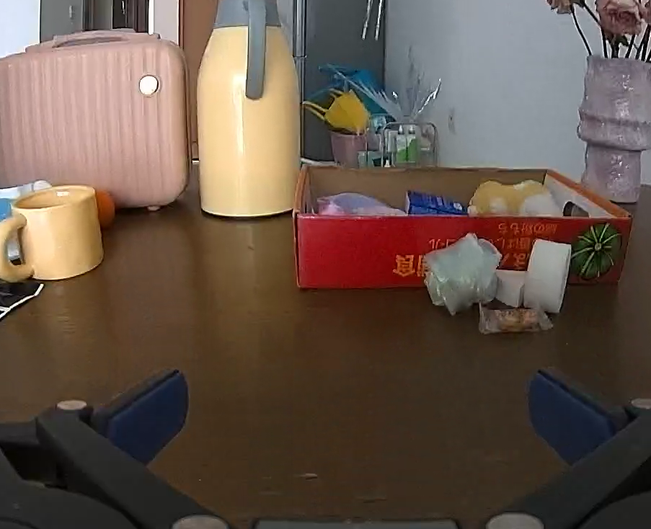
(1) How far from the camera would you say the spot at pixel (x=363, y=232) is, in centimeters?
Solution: ~46.6 cm
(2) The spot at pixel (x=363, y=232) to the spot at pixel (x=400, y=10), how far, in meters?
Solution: ~2.735 m
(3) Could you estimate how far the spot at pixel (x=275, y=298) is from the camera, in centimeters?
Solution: ~47.5 cm
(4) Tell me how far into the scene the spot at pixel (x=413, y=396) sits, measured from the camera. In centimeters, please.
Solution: ~33.8 cm
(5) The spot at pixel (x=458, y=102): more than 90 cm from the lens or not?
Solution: Yes
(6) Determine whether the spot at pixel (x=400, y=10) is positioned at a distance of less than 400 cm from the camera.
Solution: Yes
